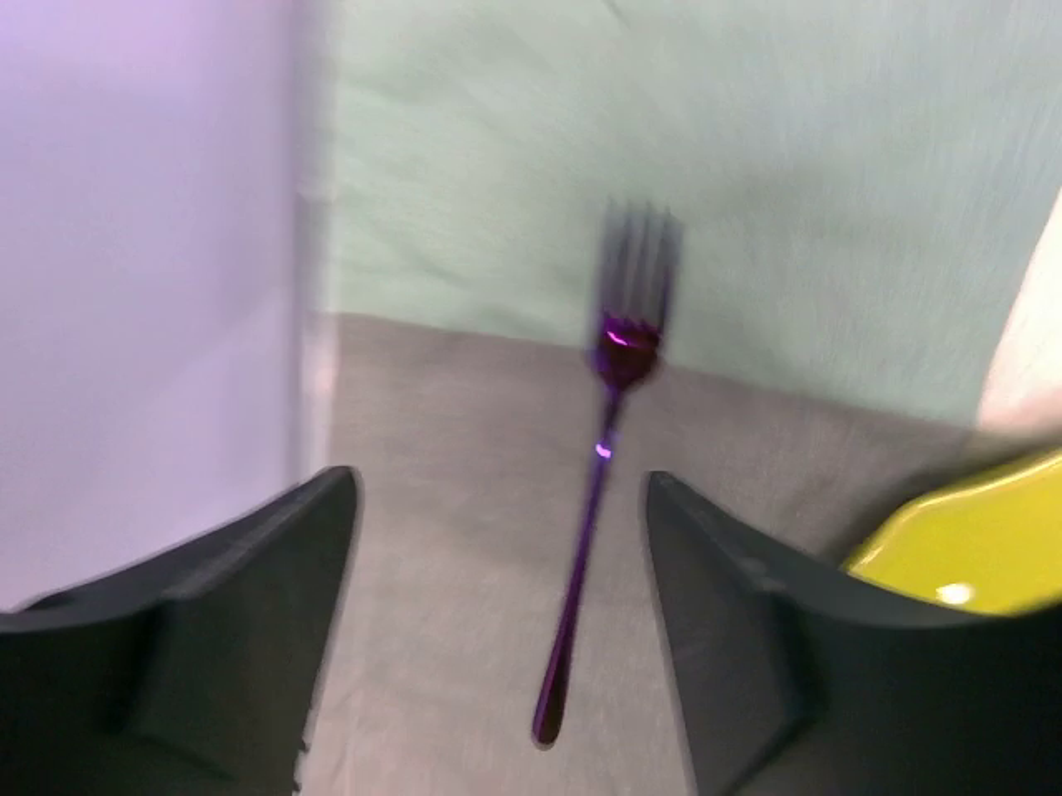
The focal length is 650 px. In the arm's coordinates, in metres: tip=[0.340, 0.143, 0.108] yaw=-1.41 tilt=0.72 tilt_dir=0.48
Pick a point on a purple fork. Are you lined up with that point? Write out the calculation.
Purple fork: pixel (593, 499)
Spot straight below the gripper: (571, 411)
Error right in the image ≈ 0.008 m
Error up in the image ≈ -0.032 m
Image right, in the arm's axes = (cos(yaw), sin(yaw)) = (cos(-1.41), sin(-1.41)) = (0.160, -0.987)
Image up, in the arm's axes = (-sin(yaw), cos(yaw)) = (0.987, 0.160)
Move = error right · image right + error up · image up = 0.008 · (0.160, -0.987) + (-0.032) · (0.987, 0.160) = (-0.030, -0.013) m
Goal = tip + move = (0.340, 0.143) + (-0.030, -0.013) = (0.310, 0.130) m
Length of the move = √((-0.030)² + (-0.013)²) = 0.033 m
Lined up (within 0.02 m)? 0.033 ≥ 0.02, so no
